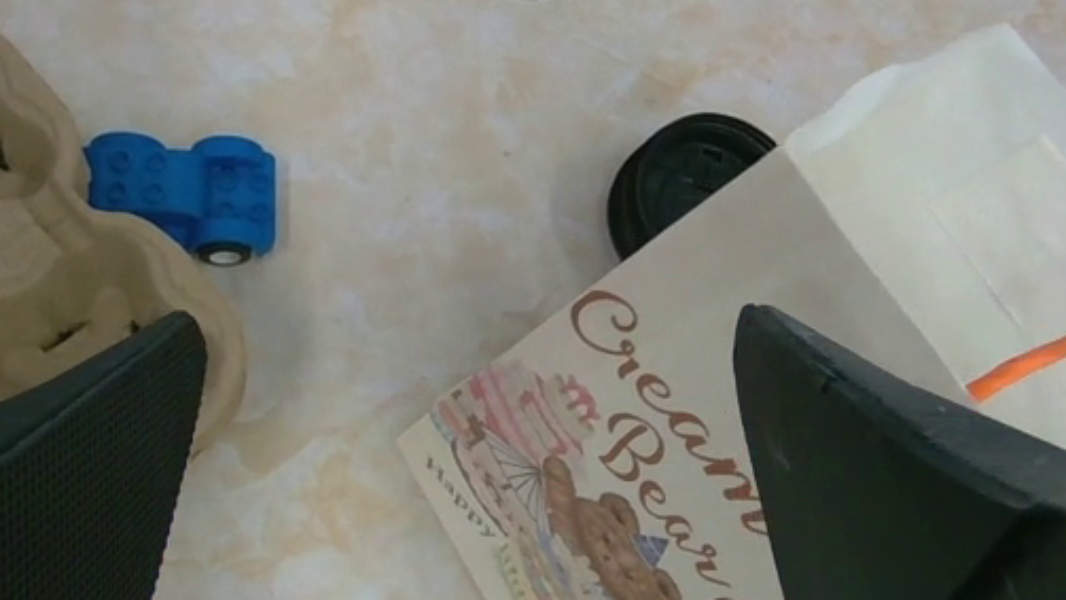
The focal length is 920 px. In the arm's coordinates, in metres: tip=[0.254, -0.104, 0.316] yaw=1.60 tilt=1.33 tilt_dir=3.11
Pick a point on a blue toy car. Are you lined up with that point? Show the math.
Blue toy car: at (200, 189)
Where the gripper would land if lowered vertically: (310, 540)
Offset right in the image ≈ -0.067 m
Offset up in the image ≈ 0.152 m
Image right, in the arm's axes = (cos(yaw), sin(yaw)) = (cos(1.60), sin(1.60)) = (-0.029, 1.000)
Image up, in the arm's axes = (-sin(yaw), cos(yaw)) = (-1.000, -0.029)
Move = offset right * image right + offset up * image up = -0.067 * (-0.029, 1.000) + 0.152 * (-1.000, -0.029) = (-0.150, -0.071) m
Target = tip + move = (0.254, -0.104) + (-0.150, -0.071) = (0.104, -0.175) m
Length of the move = sqrt((-0.150)^2 + (-0.071)^2) = 0.166 m
Lined up (within 0.02 m)? 0.166 >= 0.02, so no
